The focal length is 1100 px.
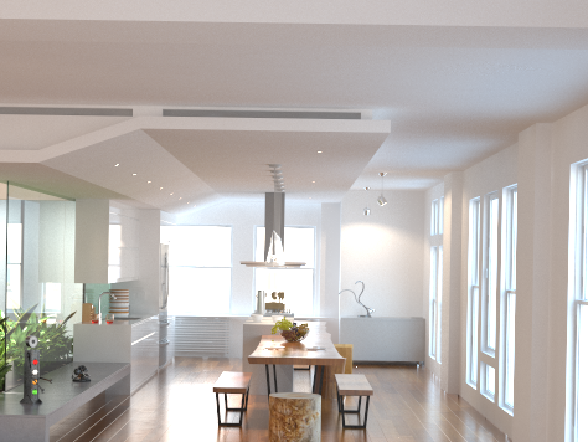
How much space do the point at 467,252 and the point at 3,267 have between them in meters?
5.62

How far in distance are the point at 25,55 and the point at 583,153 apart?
12.7 ft

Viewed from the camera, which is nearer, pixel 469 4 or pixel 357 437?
pixel 469 4

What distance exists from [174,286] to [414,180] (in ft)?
14.3

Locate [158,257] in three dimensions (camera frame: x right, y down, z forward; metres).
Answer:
(-1.89, 0.51, 15.27)

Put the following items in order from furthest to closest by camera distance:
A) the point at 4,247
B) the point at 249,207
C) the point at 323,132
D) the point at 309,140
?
the point at 249,207, the point at 4,247, the point at 309,140, the point at 323,132

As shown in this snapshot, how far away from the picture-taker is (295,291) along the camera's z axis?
1793cm

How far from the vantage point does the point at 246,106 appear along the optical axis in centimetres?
803

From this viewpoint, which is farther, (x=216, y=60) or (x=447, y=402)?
(x=447, y=402)

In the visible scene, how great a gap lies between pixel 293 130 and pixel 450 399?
5862 mm

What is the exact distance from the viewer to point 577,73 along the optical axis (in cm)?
645

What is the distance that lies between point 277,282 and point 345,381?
7037 mm

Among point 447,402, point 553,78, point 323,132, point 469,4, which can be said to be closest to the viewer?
point 469,4

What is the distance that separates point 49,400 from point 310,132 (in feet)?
10.9

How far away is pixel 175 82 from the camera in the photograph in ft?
23.0

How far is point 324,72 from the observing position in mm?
6549

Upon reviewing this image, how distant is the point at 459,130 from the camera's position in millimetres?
9311

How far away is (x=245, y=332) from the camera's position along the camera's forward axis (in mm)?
12952

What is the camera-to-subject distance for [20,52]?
6075mm

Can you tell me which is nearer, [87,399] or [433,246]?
[87,399]

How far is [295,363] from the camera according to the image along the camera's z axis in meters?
10.0

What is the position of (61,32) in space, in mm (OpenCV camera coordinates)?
(-1073, -865, 5119)

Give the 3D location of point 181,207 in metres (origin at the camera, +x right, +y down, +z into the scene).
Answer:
(-1.64, -0.19, 16.10)
